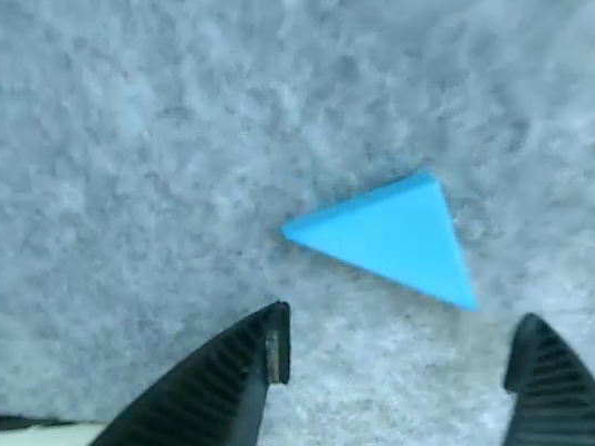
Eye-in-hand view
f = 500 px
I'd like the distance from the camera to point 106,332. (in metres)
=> 0.132
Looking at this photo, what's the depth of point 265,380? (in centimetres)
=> 10.9
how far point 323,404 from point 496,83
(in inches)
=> 3.6
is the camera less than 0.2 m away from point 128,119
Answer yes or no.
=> yes
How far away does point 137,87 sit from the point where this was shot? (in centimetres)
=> 10.7
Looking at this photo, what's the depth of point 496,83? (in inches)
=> 4.0
